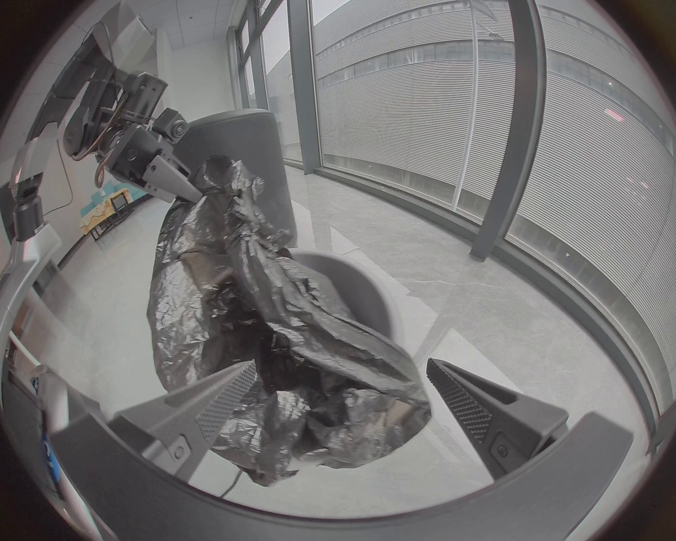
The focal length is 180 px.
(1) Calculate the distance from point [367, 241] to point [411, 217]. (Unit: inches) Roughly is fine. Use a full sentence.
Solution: Point [367, 241] and point [411, 217] are 12in apart.
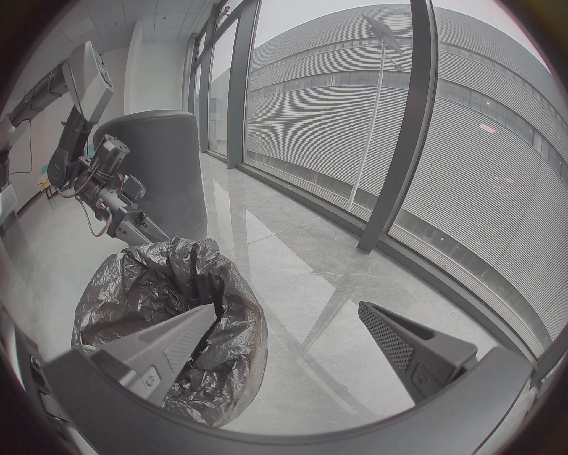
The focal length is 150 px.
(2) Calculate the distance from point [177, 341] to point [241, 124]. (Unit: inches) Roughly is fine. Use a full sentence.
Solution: Point [177, 341] and point [241, 124] are 61in apart.
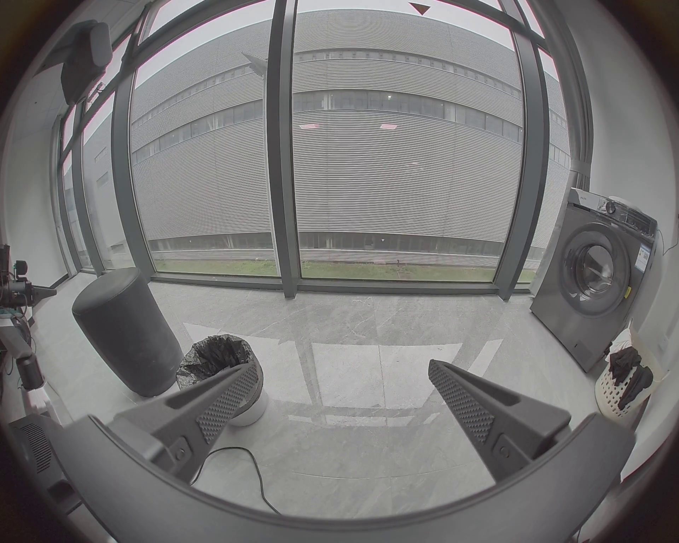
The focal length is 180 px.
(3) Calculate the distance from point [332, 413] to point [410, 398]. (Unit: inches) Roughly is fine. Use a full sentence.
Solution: Point [332, 413] and point [410, 398] are 8in apart.
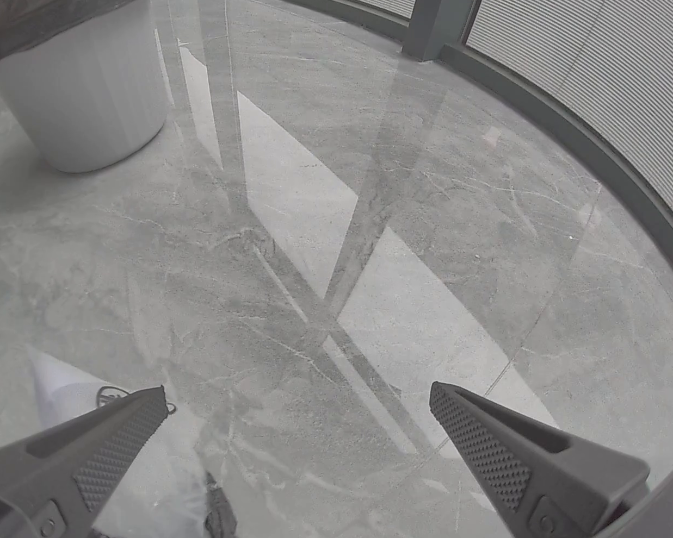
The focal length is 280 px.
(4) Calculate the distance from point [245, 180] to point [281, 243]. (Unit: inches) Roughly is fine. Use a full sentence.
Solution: Point [245, 180] and point [281, 243] are 3in apart.
